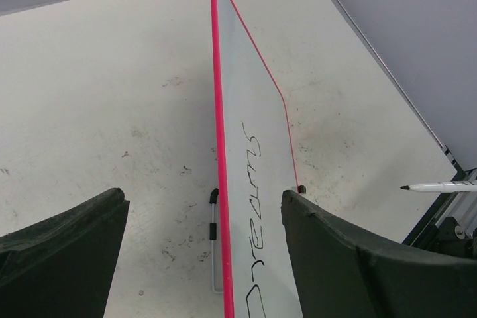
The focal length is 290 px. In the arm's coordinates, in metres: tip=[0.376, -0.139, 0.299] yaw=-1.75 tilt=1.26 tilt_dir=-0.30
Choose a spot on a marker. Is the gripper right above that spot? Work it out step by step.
Marker: at (476, 185)
Going straight down, the gripper lands at: (138, 239)
Error right in the image ~ 0.249 m
Error up in the image ~ 0.033 m
Image right, in the arm's axes = (cos(yaw), sin(yaw)) = (cos(-1.75), sin(-1.75)) = (-0.178, -0.984)
Image up, in the arm's axes = (-sin(yaw), cos(yaw)) = (0.984, -0.178)
Move = error right * image right + error up * image up = 0.249 * (-0.178, -0.984) + 0.033 * (0.984, -0.178) = (-0.012, -0.251) m
New position = tip + move = (0.376, -0.139) + (-0.012, -0.251) = (0.364, -0.390) m
Length of the move = sqrt((-0.012)**2 + (-0.251)**2) = 0.251 m
Lined up (within 0.02 m)? 0.251 >= 0.02, so no
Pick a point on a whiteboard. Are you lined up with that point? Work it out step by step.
Whiteboard: at (255, 155)
Going straight down, the gripper lands at: (138, 239)
Error right in the image ~ 0.095 m
Error up in the image ~ 0.078 m
Image right, in the arm's axes = (cos(yaw), sin(yaw)) = (cos(-1.75), sin(-1.75)) = (-0.178, -0.984)
Image up, in the arm's axes = (-sin(yaw), cos(yaw)) = (0.984, -0.178)
Move = error right * image right + error up * image up = 0.095 * (-0.178, -0.984) + 0.078 * (0.984, -0.178) = (0.060, -0.107) m
New position = tip + move = (0.376, -0.139) + (0.060, -0.107) = (0.436, -0.246) m
Length of the move = sqrt(0.060**2 + (-0.107)**2) = 0.123 m
Lined up (within 0.02 m)? 0.123 >= 0.02, so no
